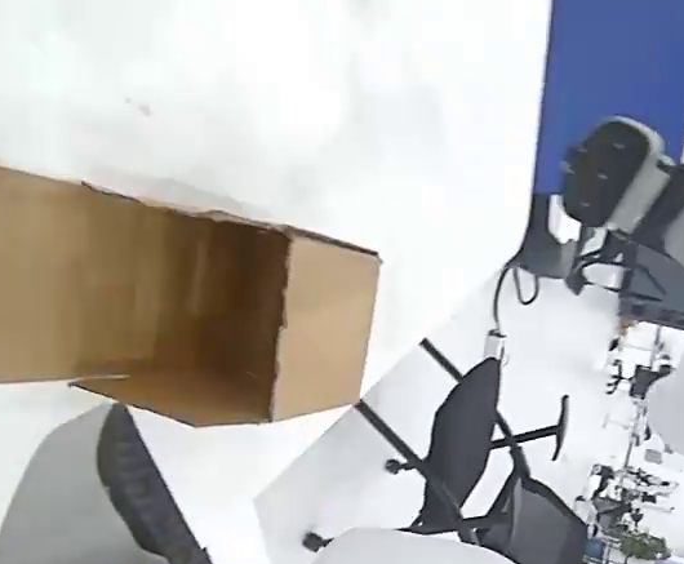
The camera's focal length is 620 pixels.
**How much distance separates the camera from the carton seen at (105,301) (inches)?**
11.5 in.

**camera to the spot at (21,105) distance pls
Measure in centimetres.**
26.4 cm.

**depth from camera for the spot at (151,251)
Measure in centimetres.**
31.1 cm.

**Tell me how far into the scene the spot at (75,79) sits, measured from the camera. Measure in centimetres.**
28.0 cm.

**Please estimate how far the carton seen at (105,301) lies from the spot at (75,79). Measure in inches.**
3.4 in.

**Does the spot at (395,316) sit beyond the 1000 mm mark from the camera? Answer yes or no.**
No.

